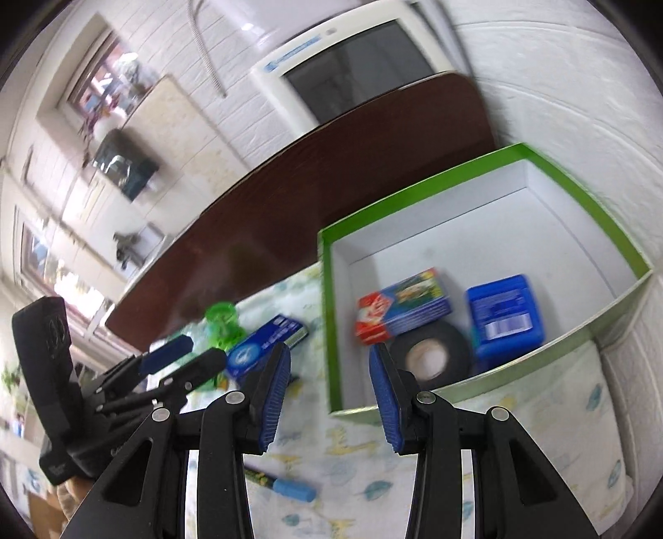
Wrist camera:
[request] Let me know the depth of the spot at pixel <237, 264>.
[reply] Depth: 33.4 cm.
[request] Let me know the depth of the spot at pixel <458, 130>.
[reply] Depth: 21.4 cm.
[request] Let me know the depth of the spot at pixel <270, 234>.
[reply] Depth: 30.3 cm.
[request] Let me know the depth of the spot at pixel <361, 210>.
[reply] Depth: 26.9 cm.
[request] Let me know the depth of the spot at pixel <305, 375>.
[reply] Depth: 27.0 cm.
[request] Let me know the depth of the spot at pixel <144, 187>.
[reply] Depth: 63.2 cm.
